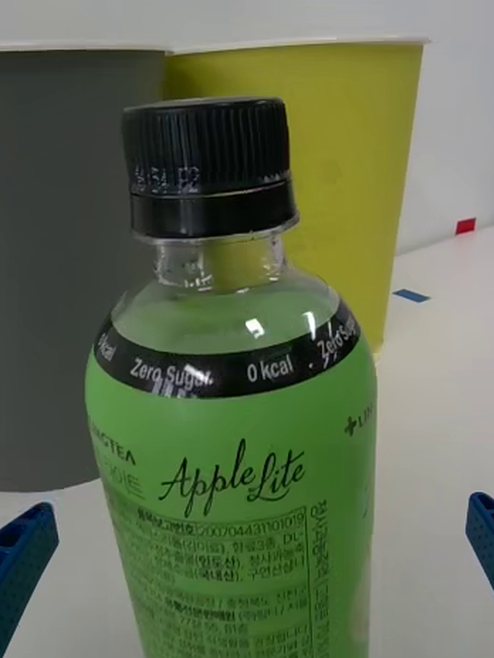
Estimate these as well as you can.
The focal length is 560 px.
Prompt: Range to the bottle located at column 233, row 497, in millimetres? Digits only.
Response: 99

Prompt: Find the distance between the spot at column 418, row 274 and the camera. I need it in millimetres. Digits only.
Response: 639

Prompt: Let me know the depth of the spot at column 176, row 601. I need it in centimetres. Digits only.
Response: 11.4

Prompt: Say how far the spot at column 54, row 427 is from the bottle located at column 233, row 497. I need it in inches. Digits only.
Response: 9.4

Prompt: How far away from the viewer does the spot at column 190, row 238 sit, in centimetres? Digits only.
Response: 9.7

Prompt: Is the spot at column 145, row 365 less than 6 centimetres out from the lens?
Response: no

